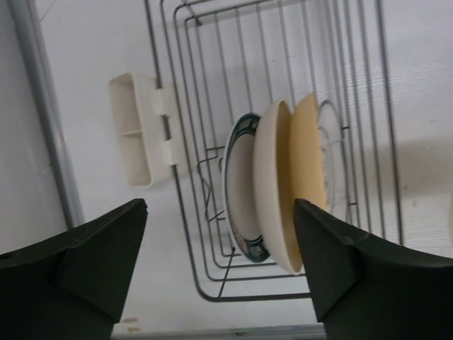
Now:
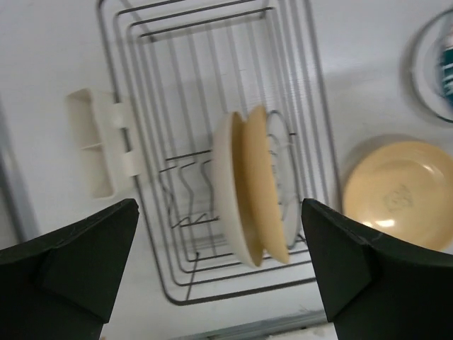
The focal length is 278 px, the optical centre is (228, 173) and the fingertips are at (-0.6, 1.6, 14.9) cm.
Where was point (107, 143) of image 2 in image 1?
[146, 130]
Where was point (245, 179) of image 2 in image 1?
[288, 176]
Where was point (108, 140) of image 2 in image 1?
[147, 127]
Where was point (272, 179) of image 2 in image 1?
[321, 177]
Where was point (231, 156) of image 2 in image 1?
[274, 149]
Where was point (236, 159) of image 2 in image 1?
[280, 152]
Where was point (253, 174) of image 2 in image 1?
[296, 171]
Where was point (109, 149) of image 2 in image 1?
[148, 136]
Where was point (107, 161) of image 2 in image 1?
[146, 149]
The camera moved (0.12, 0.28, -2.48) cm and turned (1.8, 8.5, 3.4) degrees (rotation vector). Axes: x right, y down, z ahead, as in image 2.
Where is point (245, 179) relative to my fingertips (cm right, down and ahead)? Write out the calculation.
In image 1: (288, 176)
Lens distortion: small
Without the rotation = (288, 176) rotated by (-1.8, -8.5, -3.4) degrees = (246, 182)
Shift in y = 182 - 179 = 3 px, too small to triangulate
Depth by eye ≈ 27.8 cm
Right of the camera = (x - centre x) × depth / focal length = (245 - 228) × 27.8 / 278 = 1.7 cm
Down from the camera = (y - centre y) × depth / focal length = (179 - 173) × 27.8 / 278 = 0.6 cm
Offset = (right, down, depth) - fingertips = (1.7, 0.6, 27.8) - (-0.6, 1.6, 14.9) = (2.3, -1.0, 12.9) cm
Is that point where the fingertips would close? no
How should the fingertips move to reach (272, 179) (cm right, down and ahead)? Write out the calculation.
In image 1: (321, 177)
Lens distortion: small
Without the rotation = (321, 177) rotated by (-1.8, -8.5, -3.4) degrees = (277, 181)
Shift in x = 277 - 272 = 5 px, too small to triangulate
Depth by eye ≈ 26.2 cm
Right of the camera = (x - centre x) × depth / focal length = (272 - 228) × 26.2 / 278 = 4.1 cm
Down from the camera = (y - centre y) × depth / focal length = (179 - 173) × 26.2 / 278 = 0.6 cm
Offset = (right, down, depth) - fingertips = (4.1, 0.6, 26.2) - (-0.6, 1.6, 14.9) = (4.7, -1.0, 11.3) cm
Is that point where the fingertips would close? no
